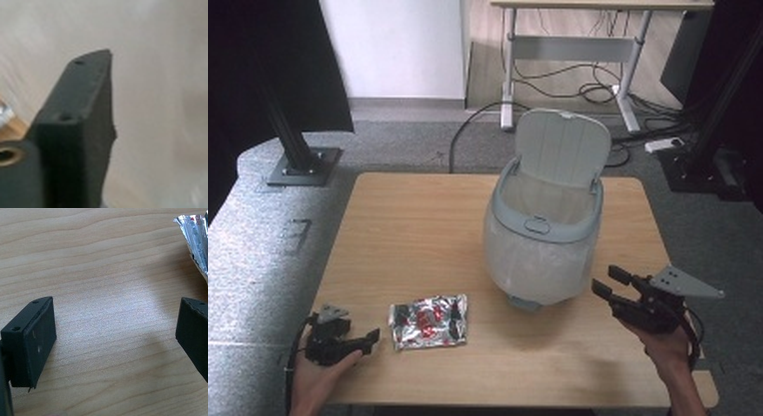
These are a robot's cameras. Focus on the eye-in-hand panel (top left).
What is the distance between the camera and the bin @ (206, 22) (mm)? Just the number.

136

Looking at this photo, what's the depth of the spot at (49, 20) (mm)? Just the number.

146

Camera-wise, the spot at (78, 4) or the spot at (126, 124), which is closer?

spot at (78, 4)

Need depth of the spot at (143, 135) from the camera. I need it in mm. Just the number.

161

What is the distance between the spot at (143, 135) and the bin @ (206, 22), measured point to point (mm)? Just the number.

51

